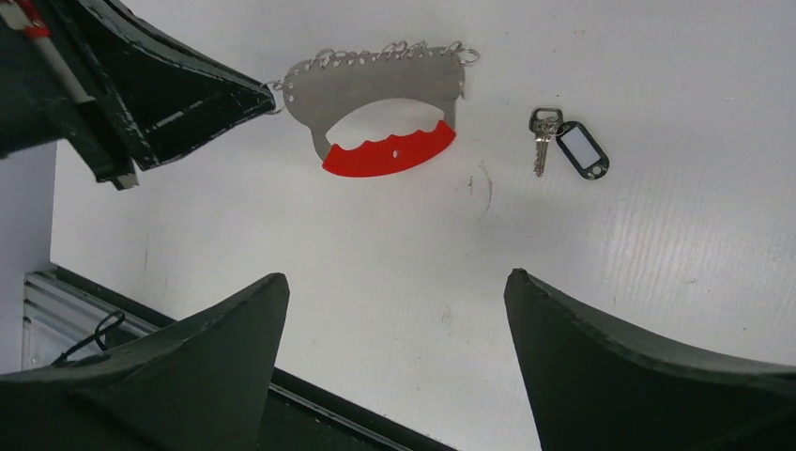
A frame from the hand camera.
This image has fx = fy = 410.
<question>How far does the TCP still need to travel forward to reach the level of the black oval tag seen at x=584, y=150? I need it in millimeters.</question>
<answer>Approximately 155 mm</answer>
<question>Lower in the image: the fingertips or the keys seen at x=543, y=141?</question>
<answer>The fingertips</answer>
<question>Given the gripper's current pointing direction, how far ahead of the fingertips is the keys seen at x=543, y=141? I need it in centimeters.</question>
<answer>Approximately 17.1 cm</answer>
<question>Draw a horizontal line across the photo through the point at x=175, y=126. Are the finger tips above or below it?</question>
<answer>Below</answer>
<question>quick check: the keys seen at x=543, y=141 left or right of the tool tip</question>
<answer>Right</answer>
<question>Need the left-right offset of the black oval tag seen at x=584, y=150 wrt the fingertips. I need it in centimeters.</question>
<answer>Right by 14.0 cm</answer>
